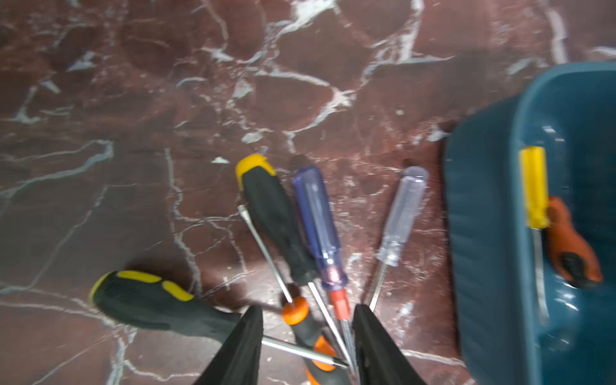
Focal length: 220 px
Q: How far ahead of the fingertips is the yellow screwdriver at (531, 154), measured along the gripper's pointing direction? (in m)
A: 0.115 m
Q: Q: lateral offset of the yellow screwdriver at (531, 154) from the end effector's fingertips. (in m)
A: Right 0.192 m
